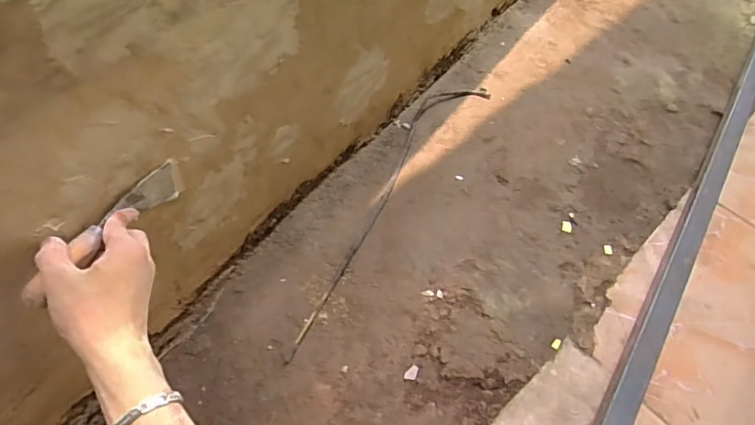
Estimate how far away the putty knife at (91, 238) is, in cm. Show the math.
Edges: (21, 299), (179, 171)
True size parallel to the image plane ≈ 18.9 cm
Size in pixels = √((179 - 21)² + (299 - 171)²) = 203 px
Focal length ≈ 480 px
Distance from the camera = focal length × true size / size in pixels = 480 × 18.9 / 203 = 44.7 cm
